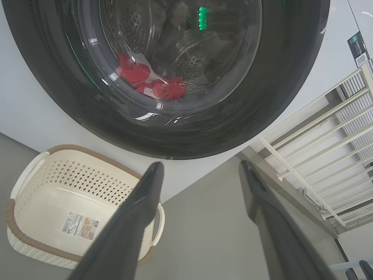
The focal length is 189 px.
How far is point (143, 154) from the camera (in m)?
0.433
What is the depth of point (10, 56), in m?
0.330
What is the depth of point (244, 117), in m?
0.383
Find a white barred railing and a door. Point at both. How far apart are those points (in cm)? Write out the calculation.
White barred railing: pixel (340, 155), depth ≈ 170.1 cm
Door: pixel (282, 97), depth ≈ 34.6 cm
Offset across the image ≈ 113.5 cm
Depth offset = 170.1 - 34.6 = 135.5 cm
Total distance = √(offset across the image² + depth offset²) = √(113.5² + 135.5²) = 176.8 cm
